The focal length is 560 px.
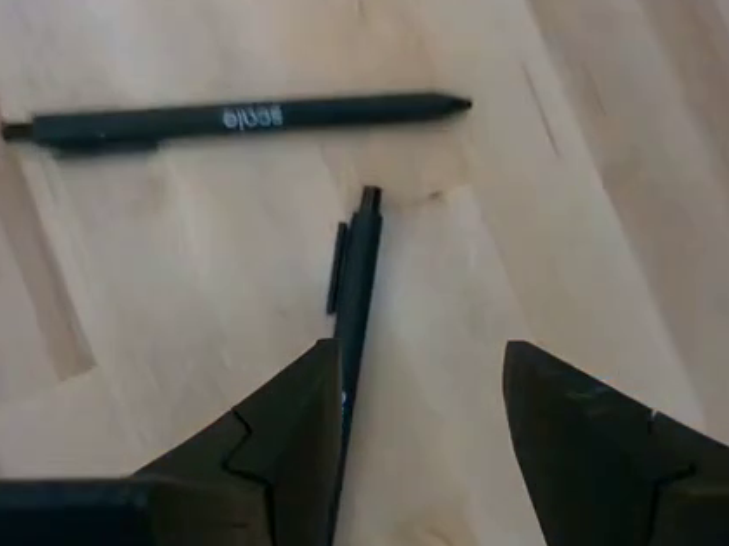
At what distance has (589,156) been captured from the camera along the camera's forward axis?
7.67 inches

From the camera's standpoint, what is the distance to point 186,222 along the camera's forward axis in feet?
0.572

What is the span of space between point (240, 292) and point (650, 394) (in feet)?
0.466

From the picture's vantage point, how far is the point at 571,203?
0.632 feet

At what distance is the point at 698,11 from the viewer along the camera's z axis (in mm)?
206

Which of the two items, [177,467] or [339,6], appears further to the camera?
[339,6]

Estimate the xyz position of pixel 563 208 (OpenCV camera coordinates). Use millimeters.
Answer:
(68, -22, 192)

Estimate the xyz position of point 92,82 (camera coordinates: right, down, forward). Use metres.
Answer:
(-0.084, -0.059, 0.173)

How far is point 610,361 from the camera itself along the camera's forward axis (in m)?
0.190

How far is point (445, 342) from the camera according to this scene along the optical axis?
0.183 meters

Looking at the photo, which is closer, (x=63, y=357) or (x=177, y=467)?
(x=177, y=467)

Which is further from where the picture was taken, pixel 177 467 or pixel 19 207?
pixel 19 207

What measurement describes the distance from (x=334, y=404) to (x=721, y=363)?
169 millimetres

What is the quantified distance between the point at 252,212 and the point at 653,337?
142 mm

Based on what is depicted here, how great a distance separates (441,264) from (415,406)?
47mm

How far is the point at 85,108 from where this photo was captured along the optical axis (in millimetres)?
173

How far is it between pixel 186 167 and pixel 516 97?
11.3 centimetres

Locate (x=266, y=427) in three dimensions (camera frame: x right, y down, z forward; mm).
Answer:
(-12, 19, 70)

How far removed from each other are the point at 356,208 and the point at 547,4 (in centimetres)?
10.3

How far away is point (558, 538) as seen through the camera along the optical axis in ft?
0.269

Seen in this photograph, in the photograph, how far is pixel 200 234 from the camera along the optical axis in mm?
175
